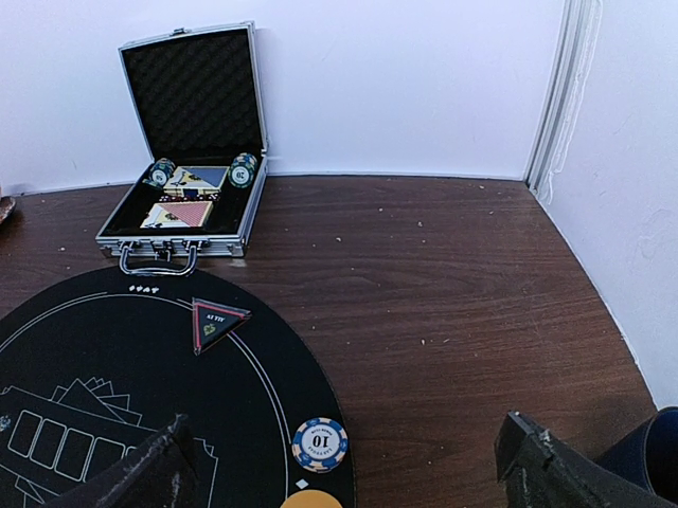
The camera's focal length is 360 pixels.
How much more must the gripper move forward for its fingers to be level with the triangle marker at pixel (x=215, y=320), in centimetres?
Something like 21.9 centimetres.
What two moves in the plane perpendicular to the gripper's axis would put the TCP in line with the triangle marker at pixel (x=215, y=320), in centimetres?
Move the gripper 13.0 centimetres left and 11.2 centimetres down.
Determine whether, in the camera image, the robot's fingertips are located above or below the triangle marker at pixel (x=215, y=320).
The robot's fingertips appear below the triangle marker at pixel (x=215, y=320) in the camera image.
